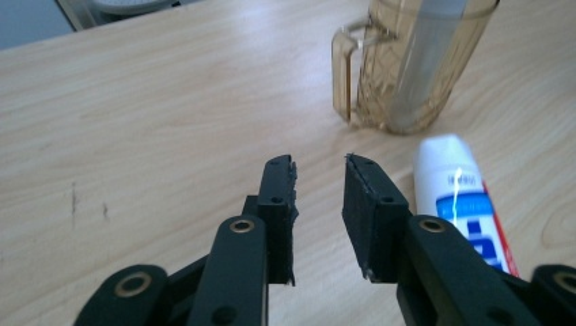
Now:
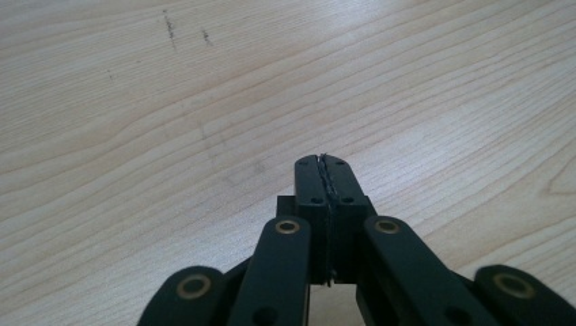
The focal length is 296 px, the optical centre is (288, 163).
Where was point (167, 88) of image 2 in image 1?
[56, 271]
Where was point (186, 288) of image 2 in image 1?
on the gripper
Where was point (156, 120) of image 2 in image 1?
[35, 309]
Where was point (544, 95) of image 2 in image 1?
hidden
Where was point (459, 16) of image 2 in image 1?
[328, 185]
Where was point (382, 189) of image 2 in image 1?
out of view
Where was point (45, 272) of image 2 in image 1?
out of view
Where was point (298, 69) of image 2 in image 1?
[182, 245]
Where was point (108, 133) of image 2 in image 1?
out of view
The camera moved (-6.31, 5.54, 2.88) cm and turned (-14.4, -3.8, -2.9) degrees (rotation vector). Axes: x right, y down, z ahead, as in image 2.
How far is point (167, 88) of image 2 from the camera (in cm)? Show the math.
Same point in image 1: (56, 271)
Lens distortion: small
Without the rotation = (56, 271) rotated by (14.4, 3.8, 2.9) degrees = (94, 179)
Parallax in y = 179 - 88 = 91 px
Pixels from centre = 179 - 163 = 16 px
Depth = (focal length * move down - pixels from centre * move ahead) / parallax = (296 * 5.54 - 16 * 2.88) / 91 = (1639.84 - 46.08) / 91 = 1593.76 / 91 = 17.5 cm
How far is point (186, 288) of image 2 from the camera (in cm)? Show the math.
Same point in image 1: it moves with the camera, so can't triangulate
Depth ≈ 5.7 cm
